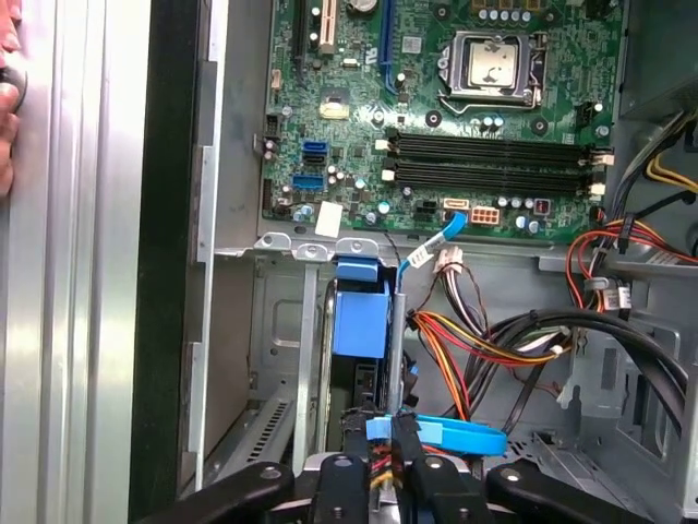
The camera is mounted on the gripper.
How far does the spot at pixel 474,229 sit from the spot at pixel 292,114?
[A] 10 cm
[B] 16 cm
B
Tell me which of the spot at pixel 510,82 and the disk located at 361,324 sits nearer to the lens.
[A] the disk located at 361,324
[B] the spot at pixel 510,82
A
Checking: how far is the spot at pixel 169,311 from my camera right now?
[A] 16 cm
[B] 9 cm
A
Please determine whether the spot at pixel 192,191 is closer to the camera than the spot at pixel 474,229.
[A] No
[B] Yes
B
Find the distance between the disk located at 361,324 and the spot at pixel 24,371.
[A] 72 cm
[B] 33 cm
[C] 15 cm
[D] 7 cm
B
How far does the spot at pixel 24,371 lie from the point of view of this shot?
[A] 35 cm
[B] 17 cm
A
